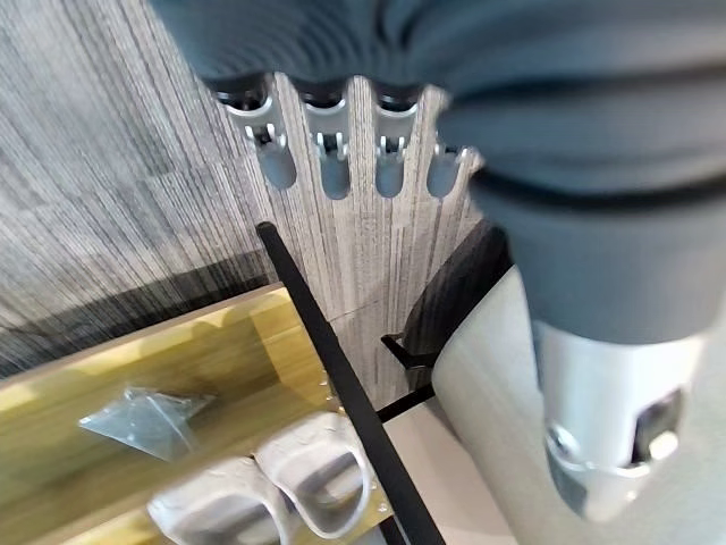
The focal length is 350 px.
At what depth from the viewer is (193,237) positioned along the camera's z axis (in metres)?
0.511

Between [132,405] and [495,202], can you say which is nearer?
[495,202]

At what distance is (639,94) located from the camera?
0.046 m

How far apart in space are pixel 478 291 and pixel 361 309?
393 millimetres

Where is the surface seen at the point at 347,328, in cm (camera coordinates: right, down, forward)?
(-5.4, 8.5, 83.7)

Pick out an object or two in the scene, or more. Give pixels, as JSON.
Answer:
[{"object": "shoe rack", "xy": [69, 454]}]

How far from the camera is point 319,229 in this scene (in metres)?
0.611

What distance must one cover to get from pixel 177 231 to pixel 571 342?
0.532 metres

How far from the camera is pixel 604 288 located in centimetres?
6.1

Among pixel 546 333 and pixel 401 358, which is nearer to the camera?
pixel 546 333

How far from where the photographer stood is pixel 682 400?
7.3cm

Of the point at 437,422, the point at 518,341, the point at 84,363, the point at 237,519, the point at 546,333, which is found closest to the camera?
the point at 546,333

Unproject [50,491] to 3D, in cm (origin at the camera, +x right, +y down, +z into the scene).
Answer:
(-45.3, 28.1, 49.9)

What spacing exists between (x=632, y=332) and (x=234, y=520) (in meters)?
0.365

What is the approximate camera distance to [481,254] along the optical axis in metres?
0.906

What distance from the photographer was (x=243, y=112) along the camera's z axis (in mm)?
112

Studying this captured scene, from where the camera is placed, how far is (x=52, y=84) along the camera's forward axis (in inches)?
13.50

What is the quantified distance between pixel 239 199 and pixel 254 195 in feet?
0.070
